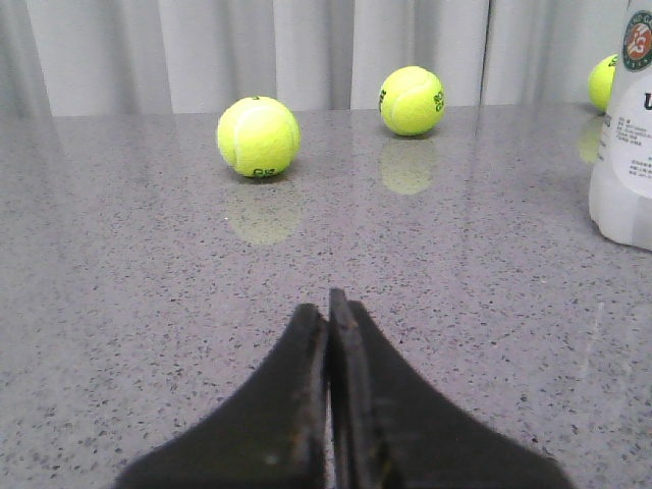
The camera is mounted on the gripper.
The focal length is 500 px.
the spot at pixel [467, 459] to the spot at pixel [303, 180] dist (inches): 14.4
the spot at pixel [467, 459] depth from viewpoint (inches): 2.4
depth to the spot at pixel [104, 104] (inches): 25.7
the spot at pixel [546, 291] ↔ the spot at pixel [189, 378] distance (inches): 7.1
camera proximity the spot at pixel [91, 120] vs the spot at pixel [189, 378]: spot at pixel [189, 378]
